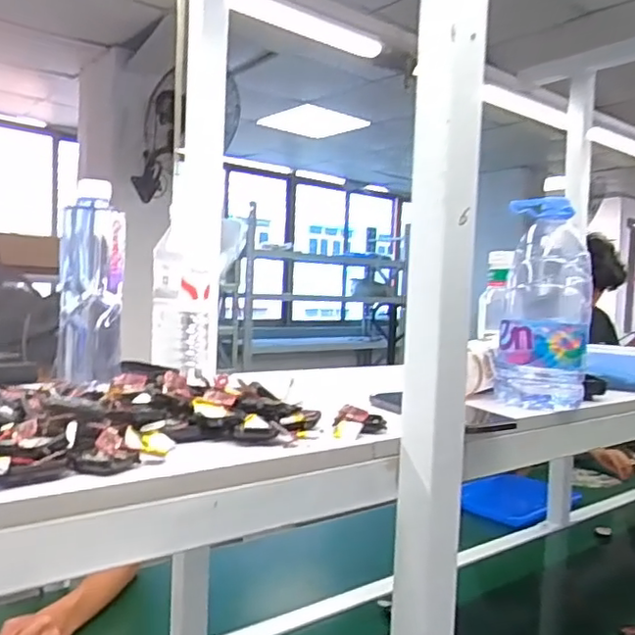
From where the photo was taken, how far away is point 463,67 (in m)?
0.505

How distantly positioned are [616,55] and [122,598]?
1.407 m

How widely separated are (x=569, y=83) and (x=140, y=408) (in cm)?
124.6

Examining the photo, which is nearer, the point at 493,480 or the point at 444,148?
the point at 444,148

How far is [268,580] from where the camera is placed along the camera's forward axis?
4.598 feet

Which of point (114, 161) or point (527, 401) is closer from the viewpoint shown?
point (527, 401)

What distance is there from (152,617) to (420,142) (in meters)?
0.906

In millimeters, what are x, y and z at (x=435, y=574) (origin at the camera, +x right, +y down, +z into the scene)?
(101, 220, 529)

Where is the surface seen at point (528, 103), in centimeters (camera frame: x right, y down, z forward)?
(51.0, -51.7, 149.5)

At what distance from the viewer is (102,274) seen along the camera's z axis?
24.77 inches

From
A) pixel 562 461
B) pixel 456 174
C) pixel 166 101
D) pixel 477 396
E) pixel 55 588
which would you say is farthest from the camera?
pixel 166 101

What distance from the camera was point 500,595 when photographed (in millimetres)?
1499

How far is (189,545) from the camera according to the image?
1.409ft

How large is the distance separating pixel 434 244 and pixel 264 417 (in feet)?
0.671

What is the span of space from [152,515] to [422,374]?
0.794 feet

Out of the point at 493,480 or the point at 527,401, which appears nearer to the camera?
the point at 527,401

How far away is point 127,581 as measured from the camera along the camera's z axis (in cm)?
108.3

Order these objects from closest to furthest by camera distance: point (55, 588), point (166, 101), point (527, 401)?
1. point (527, 401)
2. point (55, 588)
3. point (166, 101)

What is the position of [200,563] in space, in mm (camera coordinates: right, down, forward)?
(-163, 344, 864)

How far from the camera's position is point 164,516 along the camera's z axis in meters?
0.419

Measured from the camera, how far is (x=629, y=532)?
1869 millimetres

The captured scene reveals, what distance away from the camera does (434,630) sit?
1.738 ft

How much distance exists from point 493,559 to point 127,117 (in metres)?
2.161
